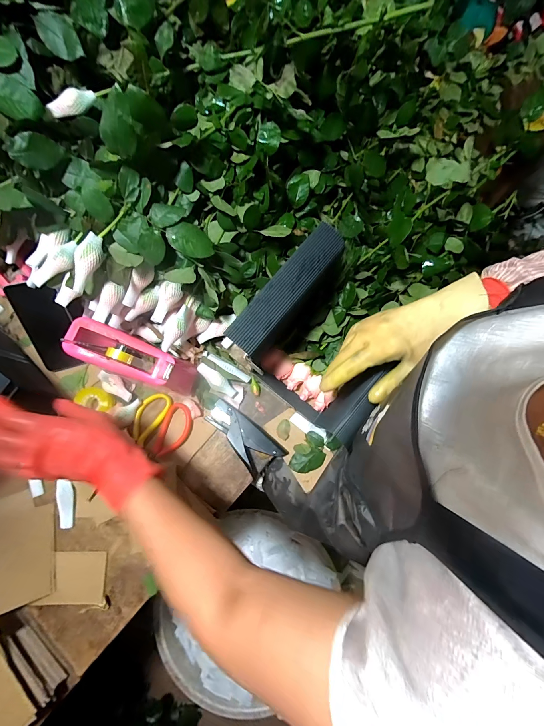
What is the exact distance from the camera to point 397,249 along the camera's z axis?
0.458 m

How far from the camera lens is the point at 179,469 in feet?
1.747

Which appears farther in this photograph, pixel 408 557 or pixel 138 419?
pixel 138 419

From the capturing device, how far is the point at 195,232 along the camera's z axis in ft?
1.433

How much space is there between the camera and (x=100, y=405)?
21.14 inches

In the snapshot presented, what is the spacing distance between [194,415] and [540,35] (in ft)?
3.934

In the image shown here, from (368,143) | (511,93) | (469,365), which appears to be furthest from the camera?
(511,93)

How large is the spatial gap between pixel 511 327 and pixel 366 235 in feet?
1.361

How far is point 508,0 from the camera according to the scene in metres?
0.704

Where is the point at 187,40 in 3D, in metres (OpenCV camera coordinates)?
(-0.143, -0.546, 0.506)

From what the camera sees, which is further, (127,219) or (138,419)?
(138,419)

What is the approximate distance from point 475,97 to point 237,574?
3.383 feet

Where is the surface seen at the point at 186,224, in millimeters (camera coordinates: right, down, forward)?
(-123, -199, 429)

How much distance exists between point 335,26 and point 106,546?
87.0cm

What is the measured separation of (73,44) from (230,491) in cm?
69.1

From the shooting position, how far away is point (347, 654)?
0.549 ft

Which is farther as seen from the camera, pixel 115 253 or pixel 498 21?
pixel 498 21

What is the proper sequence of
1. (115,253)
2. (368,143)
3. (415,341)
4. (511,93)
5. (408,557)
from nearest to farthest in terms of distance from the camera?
(408,557) → (415,341) → (115,253) → (368,143) → (511,93)

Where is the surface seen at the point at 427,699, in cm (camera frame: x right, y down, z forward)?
(6.7, 14.6, 12.9)

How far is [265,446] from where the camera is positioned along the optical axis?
0.522 m

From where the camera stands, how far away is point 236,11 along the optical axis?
19.71 inches

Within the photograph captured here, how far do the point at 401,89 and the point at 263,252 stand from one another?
0.409m

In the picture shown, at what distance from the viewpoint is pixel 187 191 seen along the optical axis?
1.509 feet
